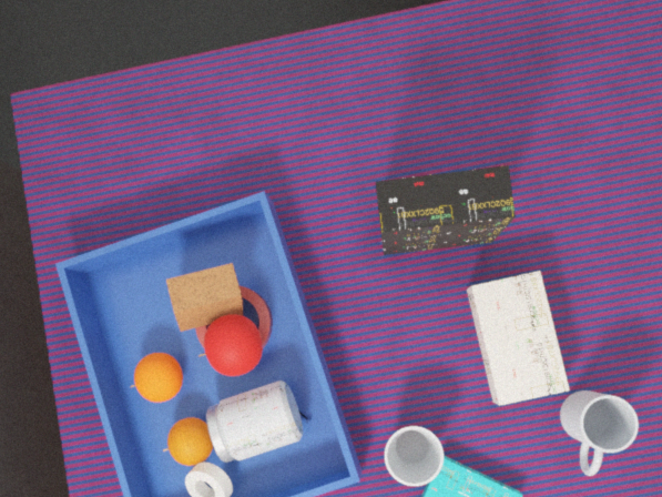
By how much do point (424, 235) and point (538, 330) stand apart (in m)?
0.203

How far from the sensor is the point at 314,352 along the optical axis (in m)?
0.985

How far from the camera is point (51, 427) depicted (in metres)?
1.432

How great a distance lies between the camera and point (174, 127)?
1.120 metres

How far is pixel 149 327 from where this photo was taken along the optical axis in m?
1.081

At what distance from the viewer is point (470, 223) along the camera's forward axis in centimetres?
86.9

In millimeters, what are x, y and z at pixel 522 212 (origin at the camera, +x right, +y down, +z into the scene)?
(269, -50, 1062)

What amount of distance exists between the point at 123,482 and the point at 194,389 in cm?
15.5

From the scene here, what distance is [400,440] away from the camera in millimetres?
1030

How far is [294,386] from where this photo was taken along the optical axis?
105.3 centimetres

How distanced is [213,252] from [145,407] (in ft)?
0.785

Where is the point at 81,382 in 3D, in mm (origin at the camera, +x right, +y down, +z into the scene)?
(-357, 191, 1081)

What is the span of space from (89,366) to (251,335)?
225 millimetres

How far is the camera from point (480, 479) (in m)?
0.987

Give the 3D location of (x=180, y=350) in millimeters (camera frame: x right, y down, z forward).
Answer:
(-214, 144, 1073)

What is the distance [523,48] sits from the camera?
3.585 ft
